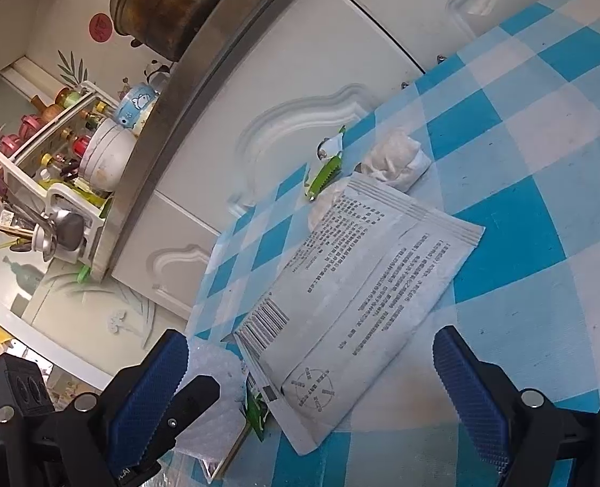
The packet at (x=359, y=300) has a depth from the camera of 6.4 in.
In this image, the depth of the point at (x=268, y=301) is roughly 7.6 in.
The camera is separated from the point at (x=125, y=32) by 18.8 in.
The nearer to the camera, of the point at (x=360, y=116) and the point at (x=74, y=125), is the point at (x=360, y=116).
